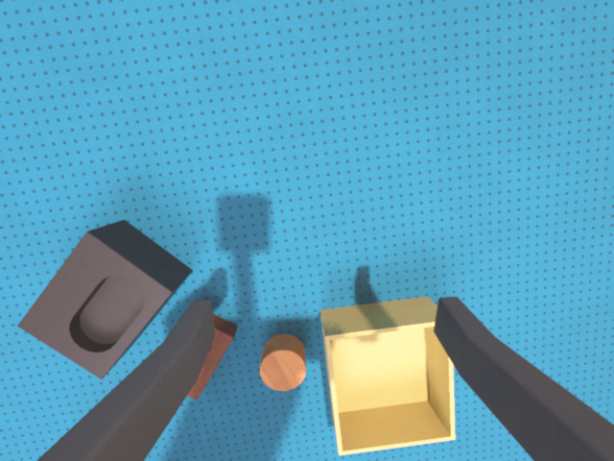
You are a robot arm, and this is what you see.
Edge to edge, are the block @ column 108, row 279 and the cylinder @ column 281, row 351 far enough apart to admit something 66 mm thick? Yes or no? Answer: yes
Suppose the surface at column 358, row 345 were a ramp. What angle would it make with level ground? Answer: about 0 deg
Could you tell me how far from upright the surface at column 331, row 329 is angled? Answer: about 0 deg
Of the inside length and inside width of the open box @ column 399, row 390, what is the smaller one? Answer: about 96 mm
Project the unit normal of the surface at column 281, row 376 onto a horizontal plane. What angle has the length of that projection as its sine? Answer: about 0 deg
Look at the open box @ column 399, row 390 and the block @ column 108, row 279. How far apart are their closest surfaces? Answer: about 122 mm
